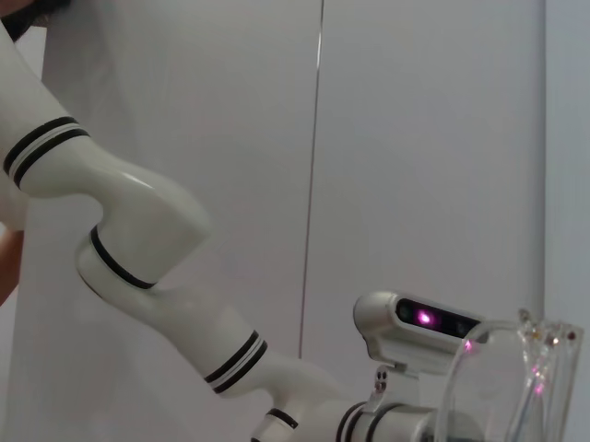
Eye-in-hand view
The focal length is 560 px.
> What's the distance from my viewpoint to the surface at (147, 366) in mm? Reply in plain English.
Close to 739mm.
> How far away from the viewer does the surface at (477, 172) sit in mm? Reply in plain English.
Depth: 834mm.
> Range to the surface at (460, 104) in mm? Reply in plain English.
829mm from the camera.
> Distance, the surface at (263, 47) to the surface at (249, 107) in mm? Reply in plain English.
Straight line: 88mm.
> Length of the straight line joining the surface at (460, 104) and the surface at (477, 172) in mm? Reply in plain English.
That's roughly 104mm.
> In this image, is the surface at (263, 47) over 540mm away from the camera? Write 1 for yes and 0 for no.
1
